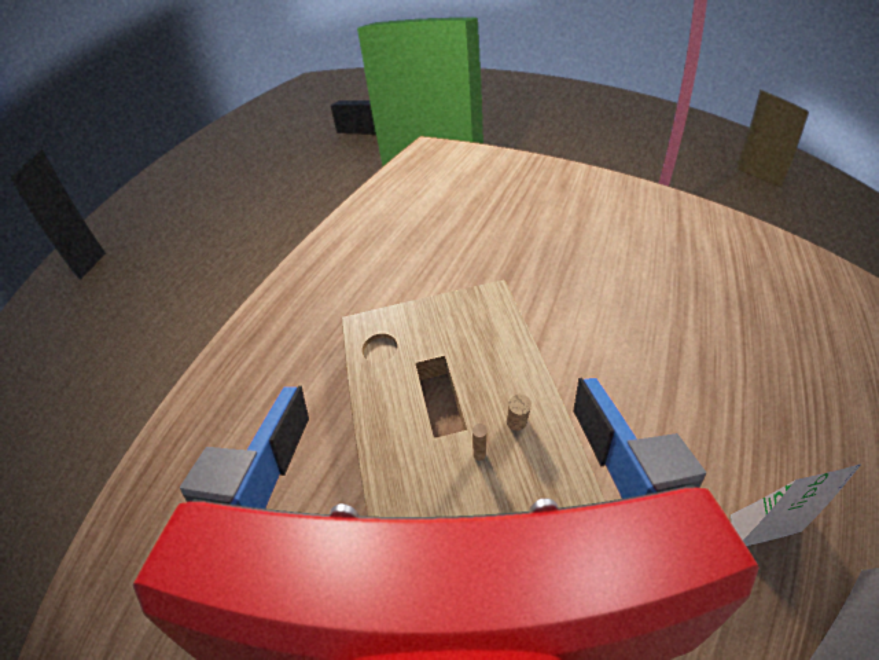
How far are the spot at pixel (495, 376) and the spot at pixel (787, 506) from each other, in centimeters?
approximately 14.2 centimeters
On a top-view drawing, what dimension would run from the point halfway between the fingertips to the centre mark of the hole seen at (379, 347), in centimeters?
approximately 6.3 centimeters
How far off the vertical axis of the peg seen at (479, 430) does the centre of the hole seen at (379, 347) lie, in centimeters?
approximately 7.0 centimeters
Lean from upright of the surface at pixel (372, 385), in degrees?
approximately 90°
